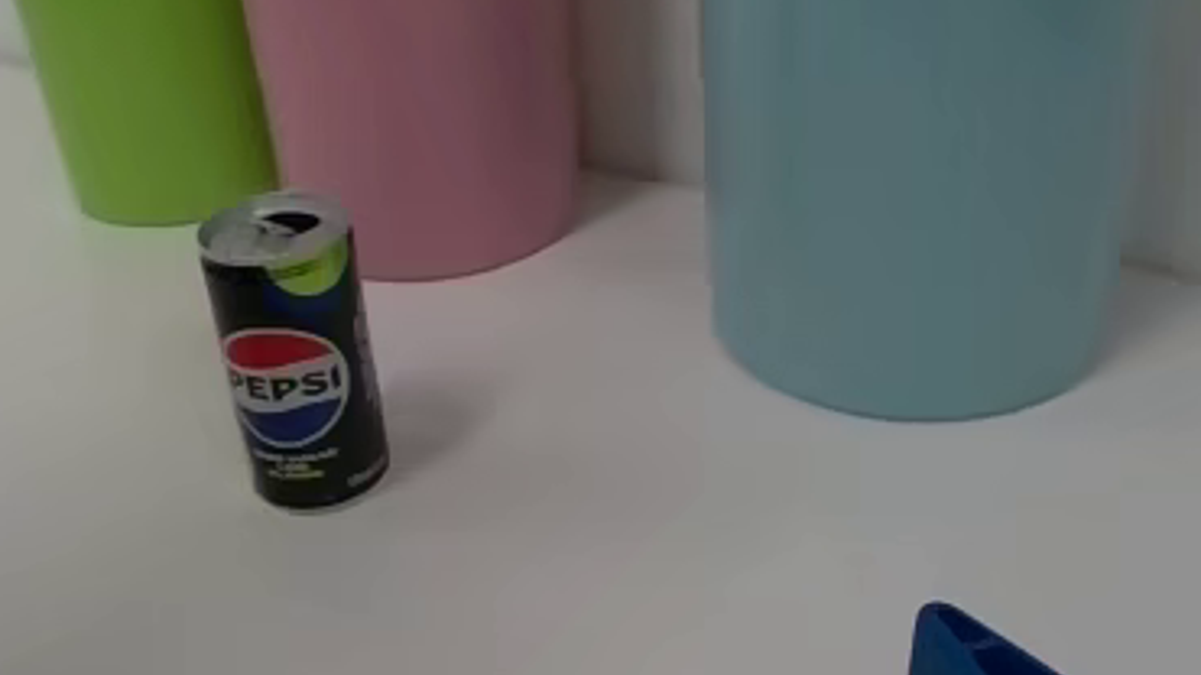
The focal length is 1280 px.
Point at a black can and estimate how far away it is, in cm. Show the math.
Location: (284, 290)
Edges: (267, 197), (328, 503)
Span in the image = √((328 - 267)² + (503 - 197)²) = 312 px
True span ≈ 11.0 cm
Depth = focal length · true span / span in the image = 1280 · 11.0 / 312 = 45.1 cm
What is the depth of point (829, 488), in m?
0.435
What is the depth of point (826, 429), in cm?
46.3
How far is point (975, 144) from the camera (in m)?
0.411
